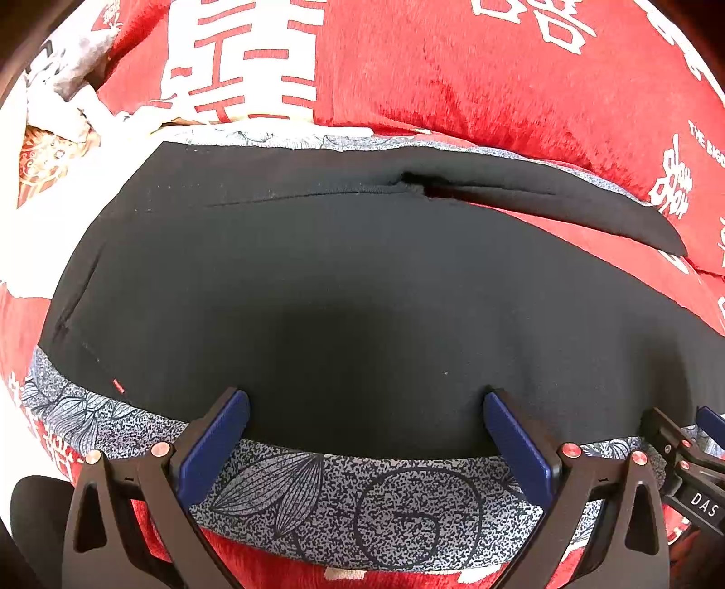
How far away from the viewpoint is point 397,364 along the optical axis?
0.383ft

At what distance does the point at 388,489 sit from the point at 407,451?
0.68 inches

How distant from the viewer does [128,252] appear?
0.15m

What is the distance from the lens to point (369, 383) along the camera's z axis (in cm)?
11.3

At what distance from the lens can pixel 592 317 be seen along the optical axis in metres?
0.13

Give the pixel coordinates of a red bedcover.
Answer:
[498, 81]

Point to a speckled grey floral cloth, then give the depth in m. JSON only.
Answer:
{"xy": [408, 511], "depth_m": 0.085}

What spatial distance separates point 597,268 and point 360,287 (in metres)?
0.18

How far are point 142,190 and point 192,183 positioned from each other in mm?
62

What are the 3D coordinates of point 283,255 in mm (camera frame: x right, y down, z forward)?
(-44, -28, 143)

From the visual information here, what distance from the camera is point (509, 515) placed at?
8.1 centimetres

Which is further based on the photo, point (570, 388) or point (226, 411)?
point (570, 388)

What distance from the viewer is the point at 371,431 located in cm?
10.3

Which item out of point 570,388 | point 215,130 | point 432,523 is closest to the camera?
point 432,523

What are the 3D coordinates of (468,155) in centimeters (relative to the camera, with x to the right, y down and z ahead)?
(8.0, -12.0, 18.4)

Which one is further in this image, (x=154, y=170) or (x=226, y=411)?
(x=154, y=170)

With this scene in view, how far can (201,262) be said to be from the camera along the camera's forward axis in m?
0.14

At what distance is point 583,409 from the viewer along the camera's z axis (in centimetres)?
10.6

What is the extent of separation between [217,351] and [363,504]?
0.09 meters
